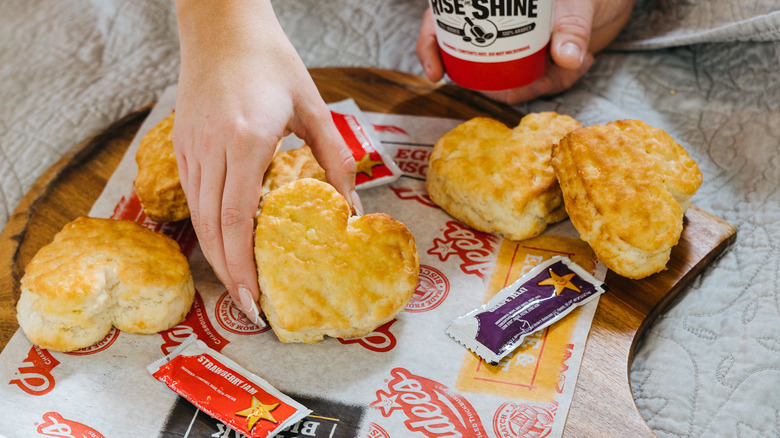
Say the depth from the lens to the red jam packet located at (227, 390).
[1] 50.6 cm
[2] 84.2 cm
[1] 50.6 cm
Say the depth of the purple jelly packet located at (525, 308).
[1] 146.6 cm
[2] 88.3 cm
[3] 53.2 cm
[3] 53.2 cm
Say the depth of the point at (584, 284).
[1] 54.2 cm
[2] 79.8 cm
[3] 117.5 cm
[1] 54.2 cm
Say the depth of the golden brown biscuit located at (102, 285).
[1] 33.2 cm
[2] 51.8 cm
[2] 51.8 cm
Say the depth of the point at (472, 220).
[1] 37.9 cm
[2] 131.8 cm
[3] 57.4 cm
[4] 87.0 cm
[3] 57.4 cm
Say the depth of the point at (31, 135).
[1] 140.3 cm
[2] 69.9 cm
[2] 69.9 cm
